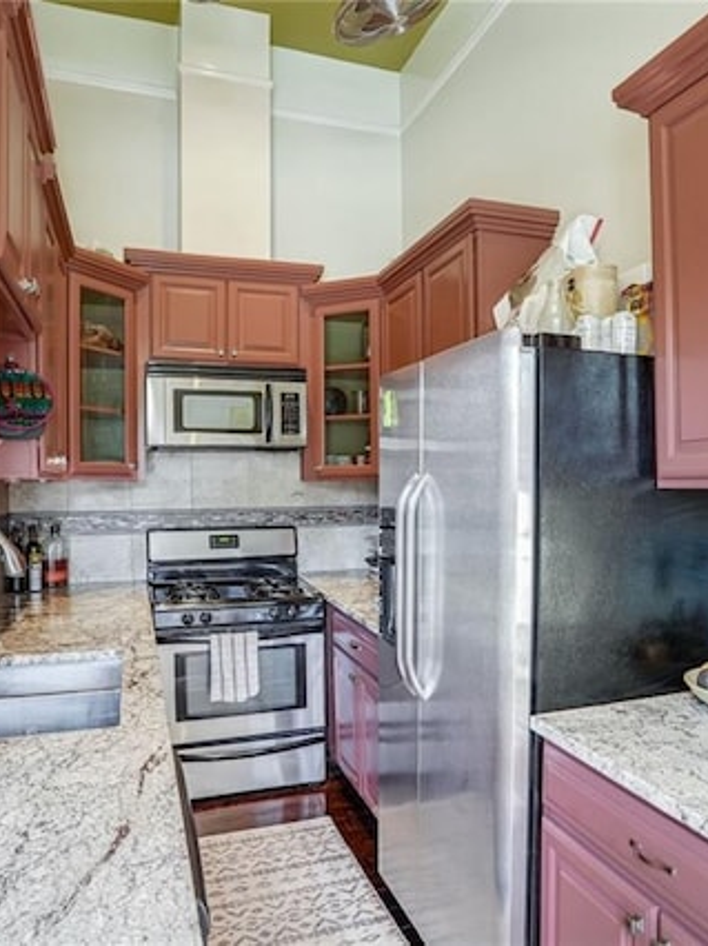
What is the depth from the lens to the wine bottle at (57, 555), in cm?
330.8
